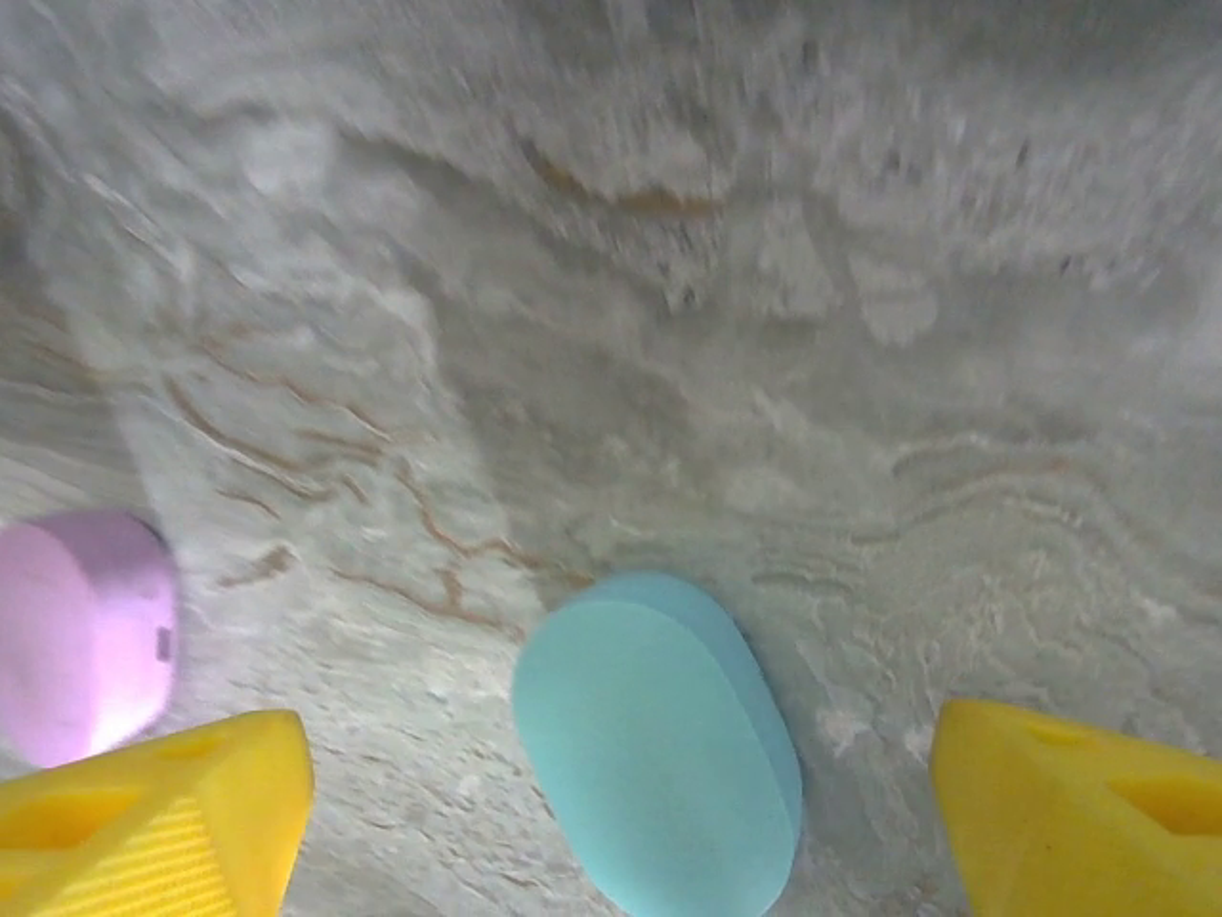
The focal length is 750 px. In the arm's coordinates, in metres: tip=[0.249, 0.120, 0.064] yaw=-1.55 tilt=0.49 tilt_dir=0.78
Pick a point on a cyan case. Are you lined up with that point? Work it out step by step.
Cyan case: at (659, 746)
Spot straight below the gripper: (682, 662)
Offset right in the picture ≈ -0.003 m
Offset up in the picture ≈ -0.015 m
Picture right, in the arm's axes = (cos(yaw), sin(yaw)) = (cos(-1.55), sin(-1.55)) = (0.021, -1.000)
Picture up, in the arm's axes = (-sin(yaw), cos(yaw)) = (1.000, 0.021)
Move = offset right · picture right + offset up · picture up = -0.003 · (0.021, -1.000) + (-0.015) · (1.000, 0.021) = (-0.015, 0.003) m
Target = tip + move = (0.249, 0.120) + (-0.015, 0.003) = (0.234, 0.123) m
Distance to move = √((-0.015)² + 0.003²) = 0.015 m
Lined up (within 0.02 m)? 0.015 < 0.02, so yes
